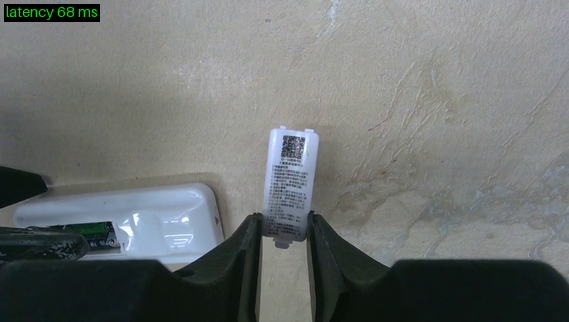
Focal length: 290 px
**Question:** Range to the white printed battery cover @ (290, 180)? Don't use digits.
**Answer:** Fourteen centimetres

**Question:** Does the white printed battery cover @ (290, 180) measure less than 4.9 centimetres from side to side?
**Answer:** Yep

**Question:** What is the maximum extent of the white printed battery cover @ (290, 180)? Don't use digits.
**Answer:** Six centimetres

